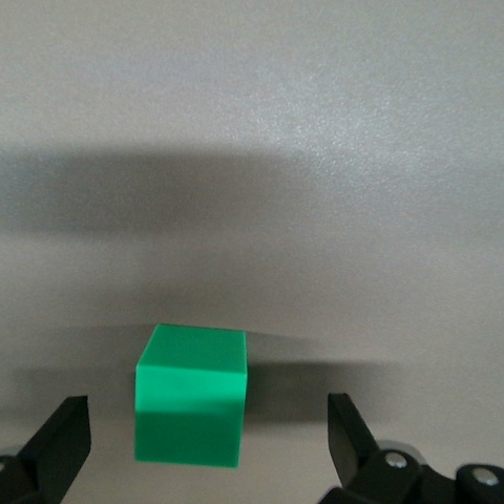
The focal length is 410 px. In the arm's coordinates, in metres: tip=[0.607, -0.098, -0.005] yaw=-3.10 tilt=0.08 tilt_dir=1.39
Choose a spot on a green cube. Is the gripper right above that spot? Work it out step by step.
Green cube: at (192, 368)
Going straight down, the gripper lands at: (208, 401)
Error right in the image ~ -0.003 m
Error up in the image ~ 0.030 m
Image right, in the arm's axes = (cos(yaw), sin(yaw)) = (cos(-3.10), sin(-3.10)) = (-0.999, -0.042)
Image up, in the arm's axes = (-sin(yaw), cos(yaw)) = (0.042, -0.999)
Move = error right * image right + error up * image up = -0.003 * (-0.999, -0.042) + 0.030 * (0.042, -0.999) = (0.004, -0.030) m
Goal = tip + move = (0.607, -0.098) + (0.004, -0.030) = (0.611, -0.128) m
Distance to move = sqrt(0.004**2 + (-0.030)**2) = 0.030 m
Lined up (within 0.02 m)? 0.030 >= 0.02, so no
